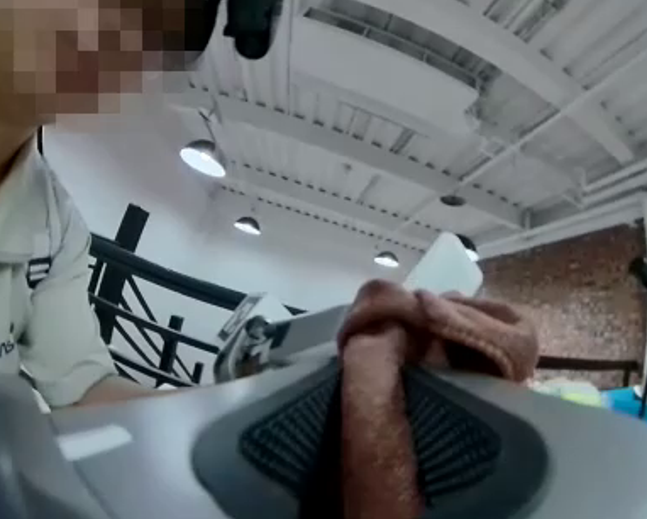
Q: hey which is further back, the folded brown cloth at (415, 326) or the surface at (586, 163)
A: the surface at (586, 163)
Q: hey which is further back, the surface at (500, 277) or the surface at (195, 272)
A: the surface at (195, 272)
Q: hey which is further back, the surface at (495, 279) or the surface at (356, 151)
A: the surface at (495, 279)
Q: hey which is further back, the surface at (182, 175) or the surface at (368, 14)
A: the surface at (182, 175)
